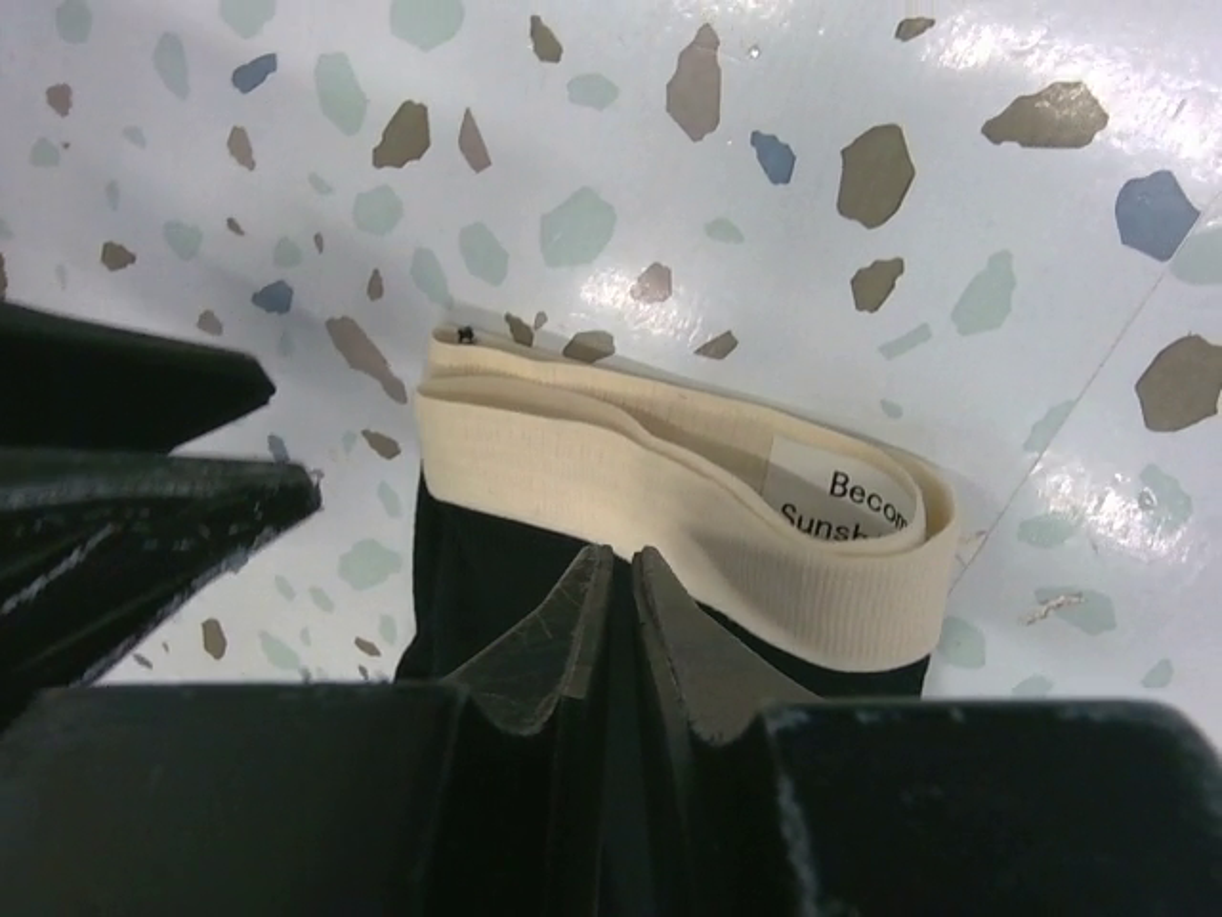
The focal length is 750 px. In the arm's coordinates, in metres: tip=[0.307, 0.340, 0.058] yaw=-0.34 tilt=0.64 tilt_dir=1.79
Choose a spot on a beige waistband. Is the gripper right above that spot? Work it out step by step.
Beige waistband: pixel (592, 453)
Spot straight below the gripper: (657, 517)
Error right in the image ≈ -0.017 m
Error up in the image ≈ 0.012 m
Image right, in the arm's axes = (cos(yaw), sin(yaw)) = (cos(-0.34), sin(-0.34)) = (0.943, -0.333)
Image up, in the arm's axes = (-sin(yaw), cos(yaw)) = (0.333, 0.943)
Move = error right · image right + error up · image up = -0.017 · (0.943, -0.333) + 0.012 · (0.333, 0.943) = (-0.012, 0.017) m
New position = tip + move = (0.307, 0.340) + (-0.012, 0.017) = (0.295, 0.357) m
Length of the move = √((-0.012)² + 0.017²) = 0.021 m
Lined up (within 0.02 m)? 0.021 ≥ 0.02, so no
